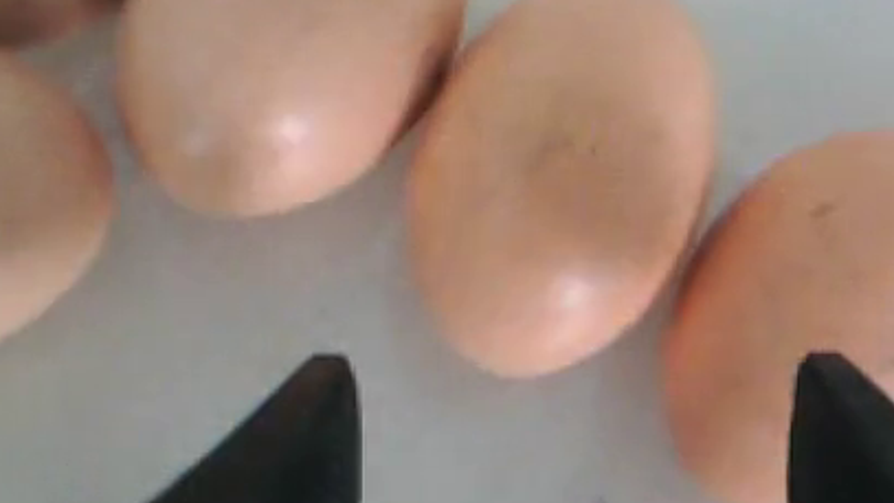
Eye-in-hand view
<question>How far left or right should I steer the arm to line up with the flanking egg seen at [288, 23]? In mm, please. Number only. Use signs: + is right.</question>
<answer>-38</answer>
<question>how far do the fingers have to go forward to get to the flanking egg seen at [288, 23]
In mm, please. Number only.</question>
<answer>34</answer>
